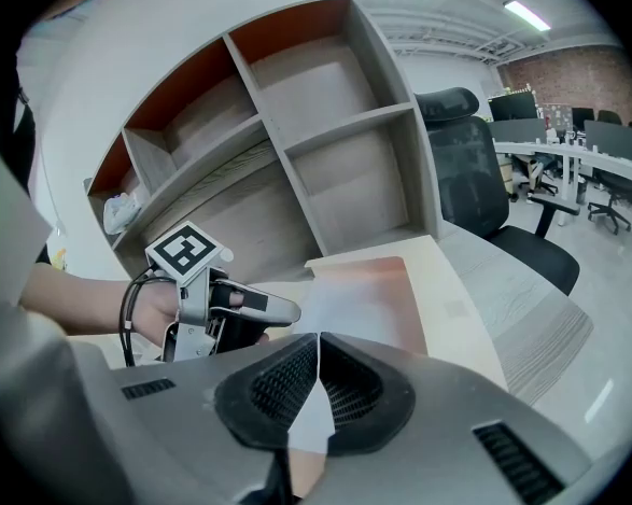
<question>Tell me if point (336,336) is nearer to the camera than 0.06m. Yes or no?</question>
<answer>no</answer>
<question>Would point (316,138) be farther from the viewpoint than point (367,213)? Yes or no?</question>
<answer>no</answer>
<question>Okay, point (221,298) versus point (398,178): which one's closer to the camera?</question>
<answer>point (221,298)</answer>
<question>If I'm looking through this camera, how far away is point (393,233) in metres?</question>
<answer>0.418m</answer>
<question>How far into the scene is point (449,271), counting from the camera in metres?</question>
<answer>0.162m</answer>
